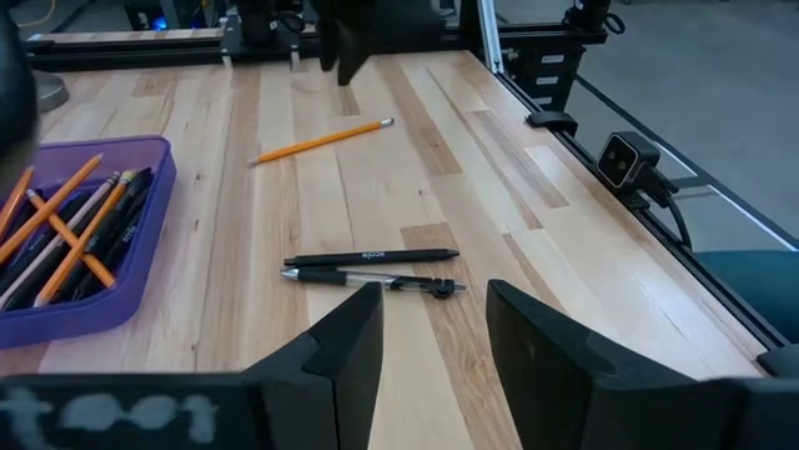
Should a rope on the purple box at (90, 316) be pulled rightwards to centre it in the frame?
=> yes
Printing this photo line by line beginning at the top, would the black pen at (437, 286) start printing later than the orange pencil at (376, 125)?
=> yes
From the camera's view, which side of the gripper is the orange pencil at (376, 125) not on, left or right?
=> right
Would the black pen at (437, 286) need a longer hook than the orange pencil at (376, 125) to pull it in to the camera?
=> no
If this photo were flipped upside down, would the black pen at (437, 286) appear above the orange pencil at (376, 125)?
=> yes
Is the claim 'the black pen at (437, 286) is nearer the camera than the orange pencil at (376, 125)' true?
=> yes
